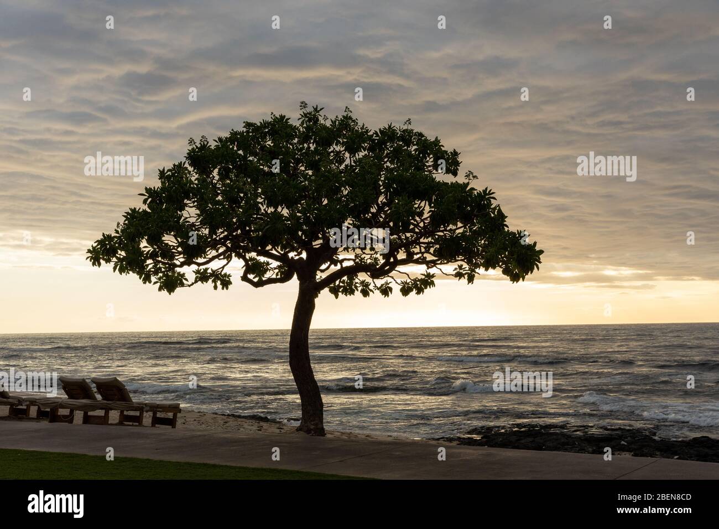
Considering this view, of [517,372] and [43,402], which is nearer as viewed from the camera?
[43,402]

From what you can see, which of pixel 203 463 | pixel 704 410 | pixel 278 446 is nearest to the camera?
pixel 203 463

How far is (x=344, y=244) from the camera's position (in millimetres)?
14289

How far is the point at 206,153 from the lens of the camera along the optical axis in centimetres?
1554

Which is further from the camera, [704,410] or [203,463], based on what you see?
[704,410]

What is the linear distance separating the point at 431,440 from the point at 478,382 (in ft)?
89.3

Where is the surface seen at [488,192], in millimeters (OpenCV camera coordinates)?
(2846, -1579, 14250)

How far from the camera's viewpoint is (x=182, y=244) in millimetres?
14273

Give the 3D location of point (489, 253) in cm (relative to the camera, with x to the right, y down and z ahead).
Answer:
(267, -23, 1330)

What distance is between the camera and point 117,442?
13.2 m

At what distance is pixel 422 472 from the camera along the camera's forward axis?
10352 mm

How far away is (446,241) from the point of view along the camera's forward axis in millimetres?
14336

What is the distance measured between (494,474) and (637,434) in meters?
12.9

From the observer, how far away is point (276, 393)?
119ft

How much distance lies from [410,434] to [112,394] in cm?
982

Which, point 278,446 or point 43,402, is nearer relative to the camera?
point 278,446

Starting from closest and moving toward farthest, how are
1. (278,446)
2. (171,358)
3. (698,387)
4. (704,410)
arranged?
1. (278,446)
2. (704,410)
3. (698,387)
4. (171,358)

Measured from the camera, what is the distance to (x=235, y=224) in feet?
47.5

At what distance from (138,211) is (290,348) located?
4.99 m

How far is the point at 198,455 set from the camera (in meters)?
11.8

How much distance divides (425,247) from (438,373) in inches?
1550

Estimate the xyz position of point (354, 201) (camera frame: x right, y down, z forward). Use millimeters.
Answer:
(-112, -1336, 13766)
